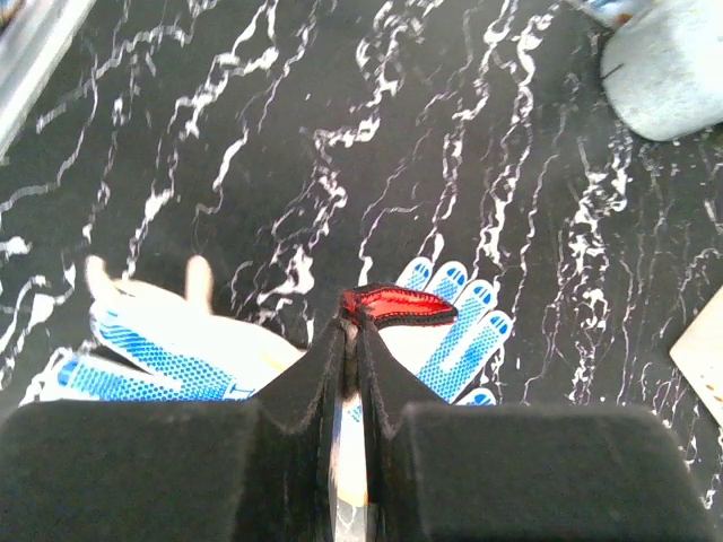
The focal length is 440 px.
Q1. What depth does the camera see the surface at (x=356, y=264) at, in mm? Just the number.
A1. 385

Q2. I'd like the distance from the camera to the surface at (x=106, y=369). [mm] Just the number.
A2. 314

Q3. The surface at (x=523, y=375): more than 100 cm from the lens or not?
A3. No.

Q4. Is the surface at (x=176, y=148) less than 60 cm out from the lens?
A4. Yes.

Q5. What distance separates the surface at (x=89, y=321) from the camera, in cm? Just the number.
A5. 32.3

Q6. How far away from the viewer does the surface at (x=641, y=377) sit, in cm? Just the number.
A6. 45.2

